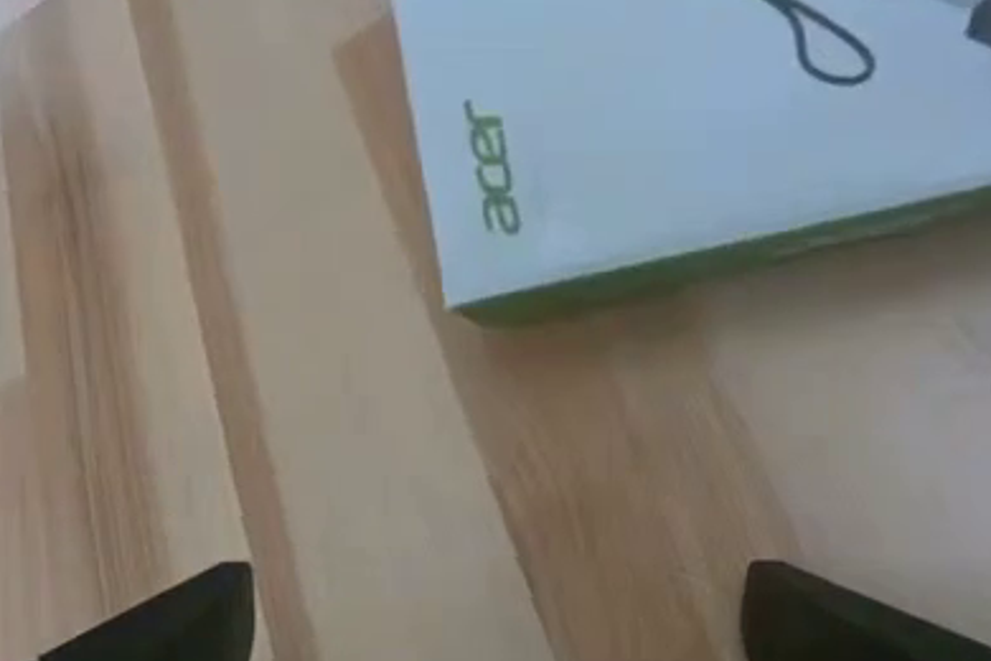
Work out where to send the fingers, relative to themselves, to reach the box at 804,115. Answer in centimeters. Leave out the unit. Use signs: + is right and down and forward. -> (+3.8, -5.9, +1.9)
